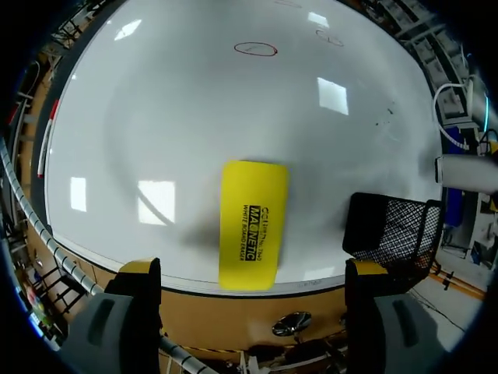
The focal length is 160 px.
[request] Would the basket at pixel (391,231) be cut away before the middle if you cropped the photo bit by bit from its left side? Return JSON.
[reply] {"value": "no"}
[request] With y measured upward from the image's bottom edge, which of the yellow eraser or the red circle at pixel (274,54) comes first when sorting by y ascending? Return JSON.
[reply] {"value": "the yellow eraser"}
